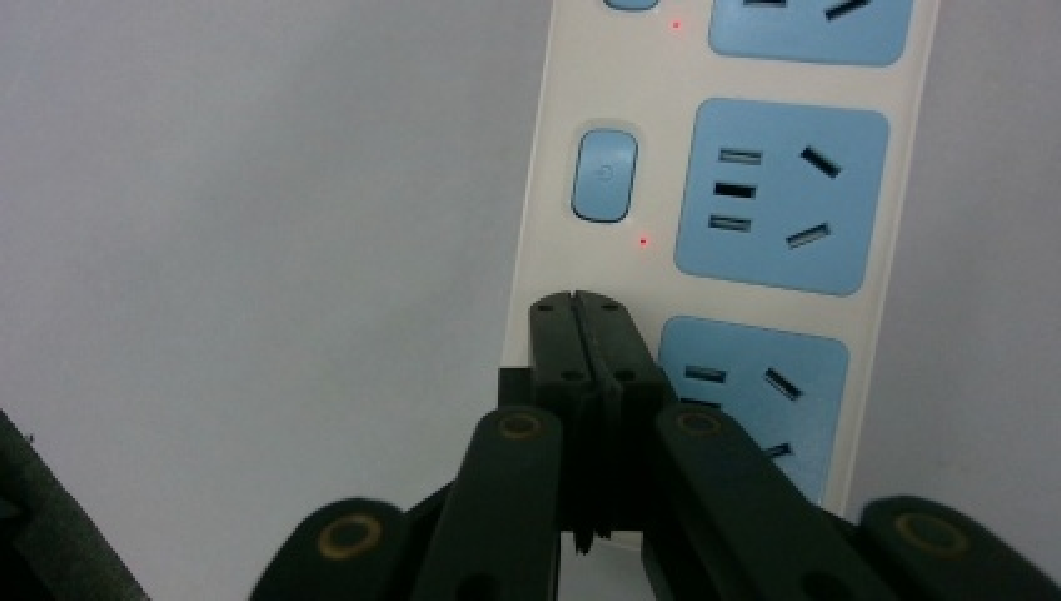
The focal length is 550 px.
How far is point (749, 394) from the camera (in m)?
0.105
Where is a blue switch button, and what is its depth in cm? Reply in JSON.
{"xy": [604, 176], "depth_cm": 10.9}
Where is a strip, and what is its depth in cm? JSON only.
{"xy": [651, 76], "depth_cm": 10.6}
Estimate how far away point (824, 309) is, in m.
0.102
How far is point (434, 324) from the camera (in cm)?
14.8
